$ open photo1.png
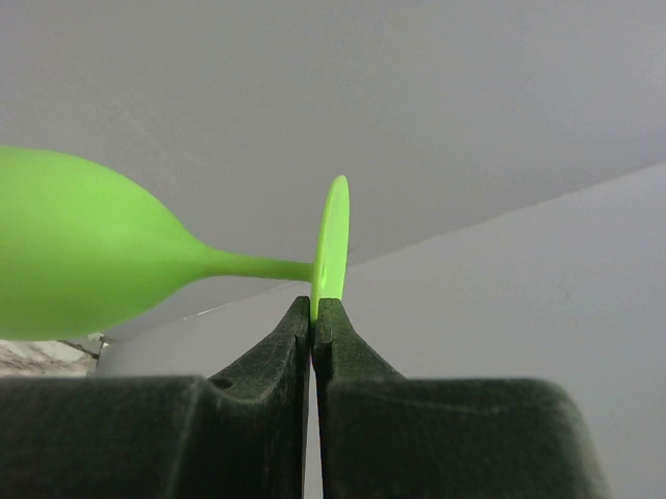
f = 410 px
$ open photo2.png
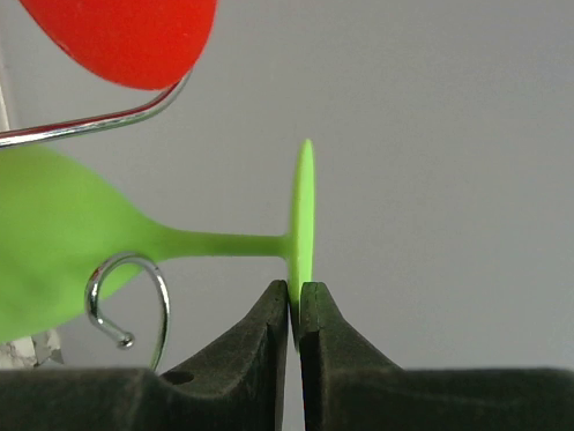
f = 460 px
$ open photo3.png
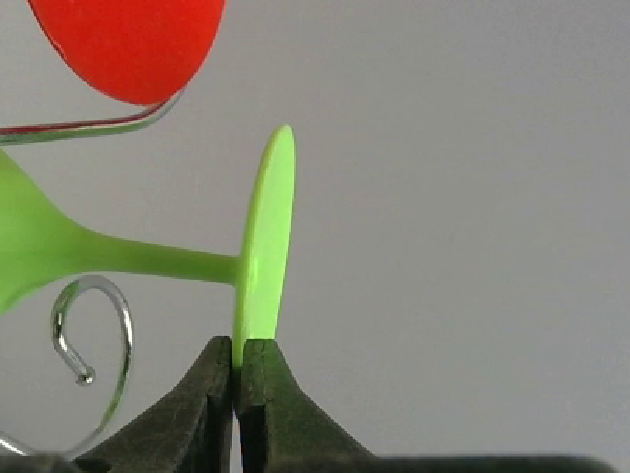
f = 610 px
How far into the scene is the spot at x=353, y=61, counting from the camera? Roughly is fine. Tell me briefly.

It's 40 cm away.

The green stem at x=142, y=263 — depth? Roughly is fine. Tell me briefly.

Looks like 15 cm.

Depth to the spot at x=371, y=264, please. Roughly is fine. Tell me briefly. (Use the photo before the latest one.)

42 cm.

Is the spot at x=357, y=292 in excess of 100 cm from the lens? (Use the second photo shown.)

No

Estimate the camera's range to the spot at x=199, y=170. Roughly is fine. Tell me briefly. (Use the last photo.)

The camera is 45 cm from the spot at x=199, y=170.

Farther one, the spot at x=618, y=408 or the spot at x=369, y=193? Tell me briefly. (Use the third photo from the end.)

The spot at x=369, y=193 sits farther back.

